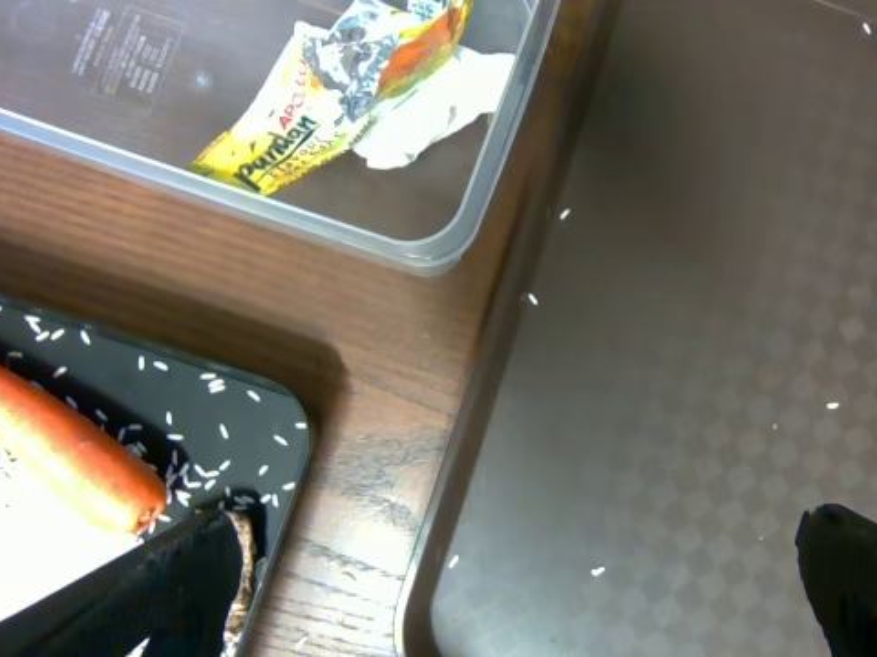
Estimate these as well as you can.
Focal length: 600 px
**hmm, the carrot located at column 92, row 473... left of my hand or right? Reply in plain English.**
Left, I think.

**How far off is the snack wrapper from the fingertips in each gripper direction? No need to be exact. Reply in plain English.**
The move is 7 cm to the left, 6 cm up and 21 cm forward.

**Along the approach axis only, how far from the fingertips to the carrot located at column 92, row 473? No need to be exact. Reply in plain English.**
12 cm more.

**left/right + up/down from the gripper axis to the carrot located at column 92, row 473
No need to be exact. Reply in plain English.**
Aligning the claw with the carrot located at column 92, row 473 in the end effector's frame takes 18 cm to the left and 9 cm down.

